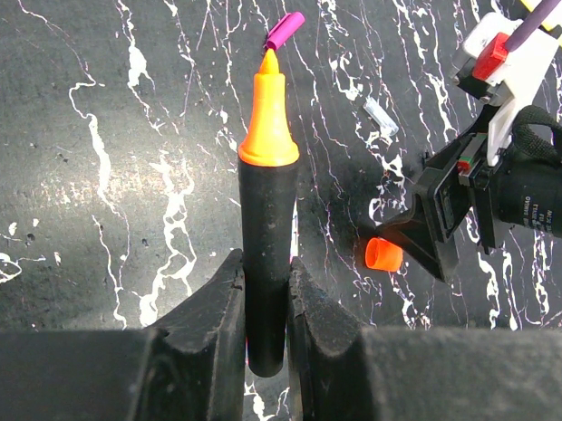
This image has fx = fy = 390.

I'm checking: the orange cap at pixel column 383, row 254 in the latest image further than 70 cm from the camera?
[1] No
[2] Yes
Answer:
[1] No
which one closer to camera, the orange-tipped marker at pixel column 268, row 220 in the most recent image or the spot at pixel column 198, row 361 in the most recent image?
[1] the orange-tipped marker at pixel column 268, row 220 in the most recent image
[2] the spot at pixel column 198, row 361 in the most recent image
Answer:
[2] the spot at pixel column 198, row 361 in the most recent image
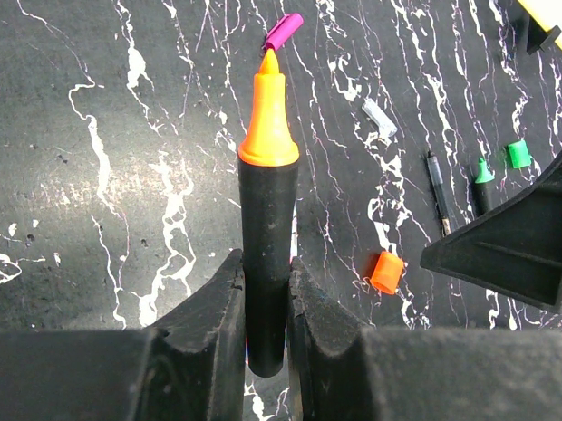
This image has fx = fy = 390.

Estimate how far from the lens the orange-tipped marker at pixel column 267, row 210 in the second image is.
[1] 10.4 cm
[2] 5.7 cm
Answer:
[1] 10.4 cm
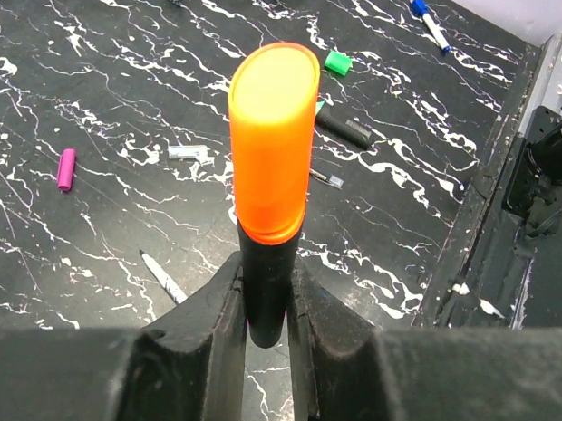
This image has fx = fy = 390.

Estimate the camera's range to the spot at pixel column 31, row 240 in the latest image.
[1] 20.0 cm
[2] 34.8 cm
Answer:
[2] 34.8 cm
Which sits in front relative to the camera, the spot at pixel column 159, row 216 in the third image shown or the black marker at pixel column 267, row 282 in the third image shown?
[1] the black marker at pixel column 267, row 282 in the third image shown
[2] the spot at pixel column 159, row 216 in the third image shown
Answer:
[1] the black marker at pixel column 267, row 282 in the third image shown
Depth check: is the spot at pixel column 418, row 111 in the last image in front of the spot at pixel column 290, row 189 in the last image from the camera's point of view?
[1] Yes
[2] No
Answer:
[2] No
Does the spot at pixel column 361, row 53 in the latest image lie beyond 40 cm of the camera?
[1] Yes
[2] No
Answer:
[1] Yes
